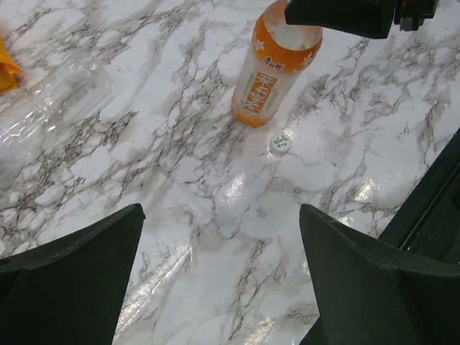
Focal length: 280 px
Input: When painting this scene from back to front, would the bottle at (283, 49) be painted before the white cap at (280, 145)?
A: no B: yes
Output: A: no
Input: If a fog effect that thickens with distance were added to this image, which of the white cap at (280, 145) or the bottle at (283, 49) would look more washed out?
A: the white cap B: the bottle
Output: A: the white cap
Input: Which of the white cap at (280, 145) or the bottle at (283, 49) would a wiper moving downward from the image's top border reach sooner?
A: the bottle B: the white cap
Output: A: the bottle
